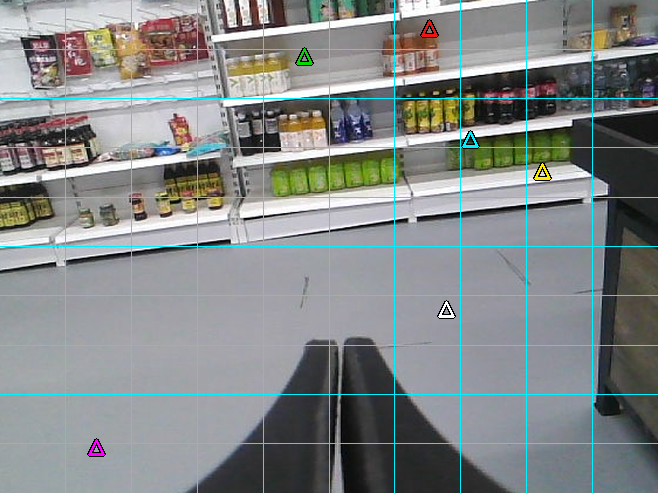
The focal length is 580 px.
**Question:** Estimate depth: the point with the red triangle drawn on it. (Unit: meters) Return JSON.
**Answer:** {"result_m": 2.96}

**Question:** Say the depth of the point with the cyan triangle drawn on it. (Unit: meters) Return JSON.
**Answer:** {"result_m": 3.07}

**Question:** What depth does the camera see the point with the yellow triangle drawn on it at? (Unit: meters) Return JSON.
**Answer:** {"result_m": 2.96}

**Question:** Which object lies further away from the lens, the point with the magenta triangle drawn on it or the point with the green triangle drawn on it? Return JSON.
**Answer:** {"result": "point with the green triangle drawn on it"}

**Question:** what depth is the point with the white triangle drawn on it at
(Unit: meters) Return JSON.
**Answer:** {"result_m": 2.06}

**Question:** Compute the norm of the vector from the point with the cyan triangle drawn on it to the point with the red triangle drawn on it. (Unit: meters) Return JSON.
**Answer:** {"result_m": 0.61}

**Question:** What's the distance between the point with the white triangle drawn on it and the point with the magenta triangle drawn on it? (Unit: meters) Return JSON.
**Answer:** {"result_m": 1.19}

